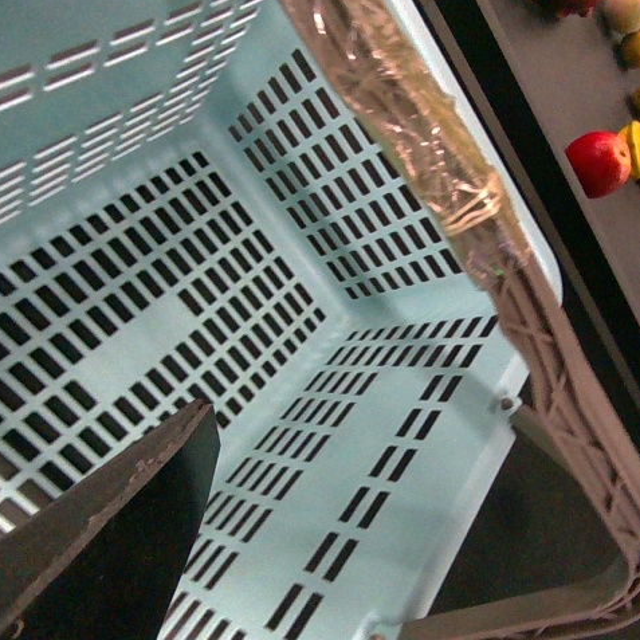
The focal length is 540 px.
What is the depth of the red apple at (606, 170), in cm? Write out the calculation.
True size ≈ 9.5 cm
Endpoints: (588, 134), (617, 190)
Size in the image = √((617 − 588)² + (190 − 134)²) = 63 px
Distance from the camera = focal length × true size ÷ size in the image = 540 × 9.5 ÷ 63 = 81.4 cm
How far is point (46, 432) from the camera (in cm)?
32.3
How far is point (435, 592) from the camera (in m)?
0.236
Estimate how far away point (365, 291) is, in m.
0.465
